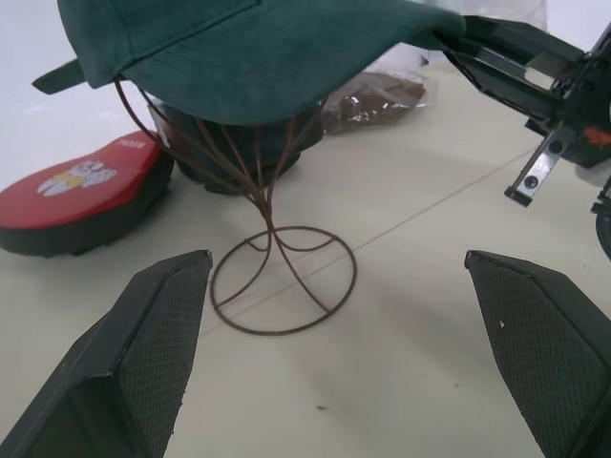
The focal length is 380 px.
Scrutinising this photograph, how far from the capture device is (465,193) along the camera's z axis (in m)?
0.45

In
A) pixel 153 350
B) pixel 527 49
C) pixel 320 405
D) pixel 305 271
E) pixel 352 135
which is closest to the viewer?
pixel 153 350

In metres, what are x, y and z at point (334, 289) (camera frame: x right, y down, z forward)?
(0.028, 0.057, 0.361)

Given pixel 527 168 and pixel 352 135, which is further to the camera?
pixel 352 135

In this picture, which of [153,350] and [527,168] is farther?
[527,168]

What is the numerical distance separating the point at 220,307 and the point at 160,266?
0.29 metres

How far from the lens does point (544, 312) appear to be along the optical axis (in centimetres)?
7.0

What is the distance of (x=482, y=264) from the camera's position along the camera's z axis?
90 mm

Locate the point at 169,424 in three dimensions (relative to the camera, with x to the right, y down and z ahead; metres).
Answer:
(-0.026, 0.038, 0.073)

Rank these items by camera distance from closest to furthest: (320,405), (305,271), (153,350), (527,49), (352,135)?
1. (153,350)
2. (527,49)
3. (320,405)
4. (305,271)
5. (352,135)

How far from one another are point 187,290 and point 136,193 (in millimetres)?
426

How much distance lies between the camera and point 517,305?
0.258 feet

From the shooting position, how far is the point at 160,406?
0.225 feet

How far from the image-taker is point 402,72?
0.68 m

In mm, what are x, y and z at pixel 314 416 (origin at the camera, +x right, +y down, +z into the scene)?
(6, 131, 262)

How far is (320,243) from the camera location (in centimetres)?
41.5

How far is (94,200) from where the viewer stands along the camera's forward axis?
441 millimetres

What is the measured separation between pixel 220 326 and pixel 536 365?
0.31 meters

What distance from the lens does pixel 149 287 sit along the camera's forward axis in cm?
7.3

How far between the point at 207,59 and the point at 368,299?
24.2 cm

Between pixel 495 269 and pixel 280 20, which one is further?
pixel 280 20

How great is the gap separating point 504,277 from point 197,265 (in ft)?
0.23

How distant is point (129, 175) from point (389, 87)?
421 mm
